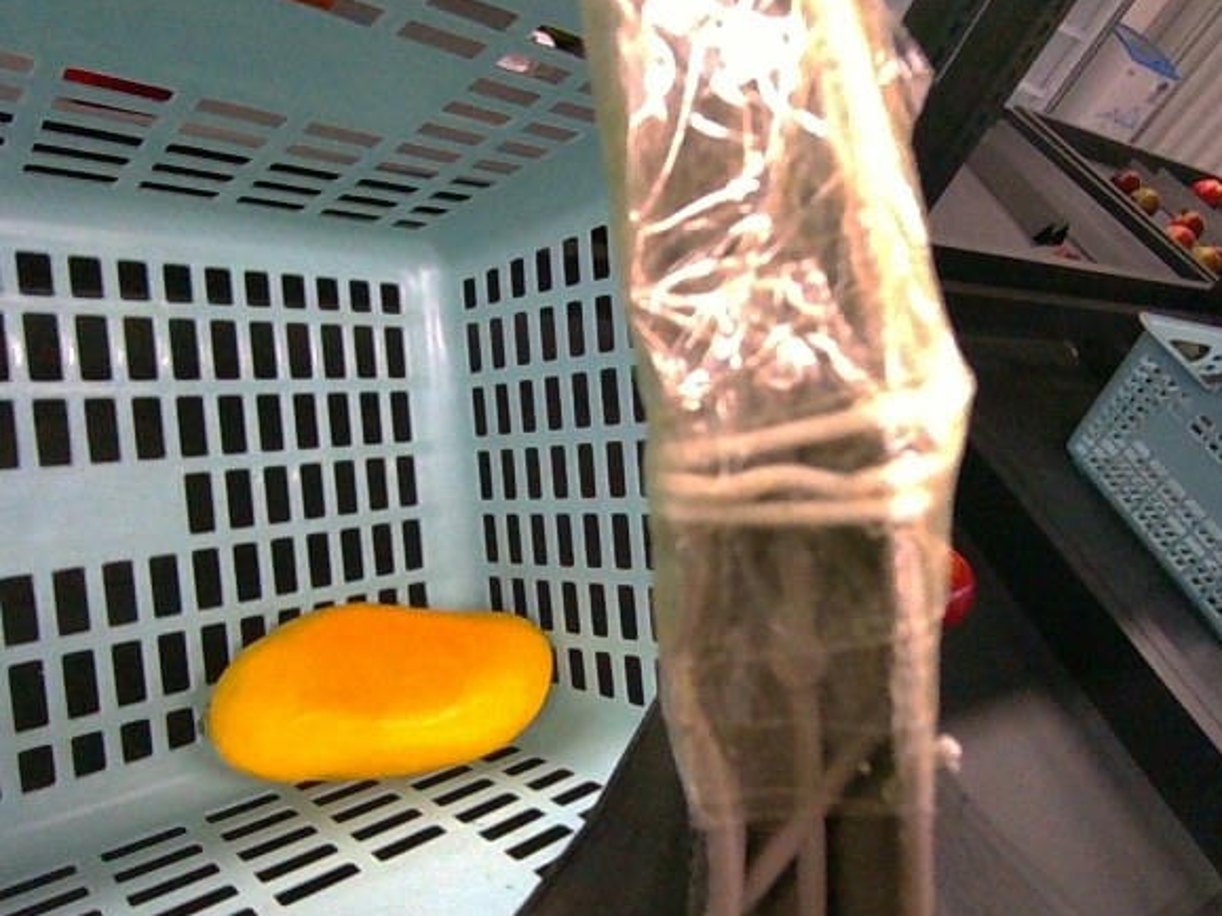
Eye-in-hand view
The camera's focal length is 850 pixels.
Taking its longest dimension, the yellow mango at (359, 689) measures about 114 millimetres.
A gripper closing on the yellow mango at (359, 689) needs an opening of about 62 millimetres.
Seen from the camera, the basket at (317, 359) lies at a depth of 324 millimetres.
Relative to the camera, the yellow mango at (359, 689) sits at a depth of 288 millimetres.
Between the yellow mango at (359, 689) and the basket at (317, 359), the distance is 127 millimetres.
